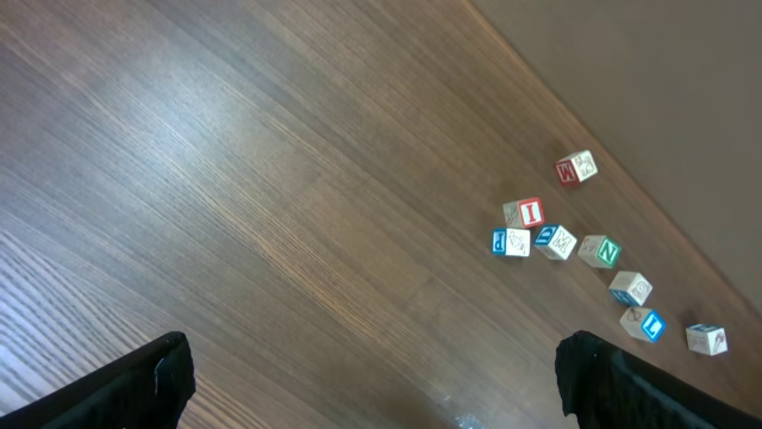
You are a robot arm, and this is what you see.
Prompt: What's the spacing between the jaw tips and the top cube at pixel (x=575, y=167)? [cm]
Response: Roughly 44.1 cm.

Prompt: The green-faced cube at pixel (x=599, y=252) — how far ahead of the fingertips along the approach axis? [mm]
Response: Roughly 325 mm.

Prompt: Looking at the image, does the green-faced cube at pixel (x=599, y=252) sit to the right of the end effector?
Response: Yes.

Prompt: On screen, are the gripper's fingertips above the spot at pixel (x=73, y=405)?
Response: Yes.

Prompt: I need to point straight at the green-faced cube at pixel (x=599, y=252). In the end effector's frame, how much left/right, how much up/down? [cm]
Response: 26.0 cm to the right and 17.0 cm down.

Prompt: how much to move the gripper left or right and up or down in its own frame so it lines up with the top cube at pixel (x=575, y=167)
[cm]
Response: 23.0 cm to the right and 7.8 cm down.

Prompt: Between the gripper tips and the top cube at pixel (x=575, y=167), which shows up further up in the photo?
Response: The top cube at pixel (x=575, y=167).

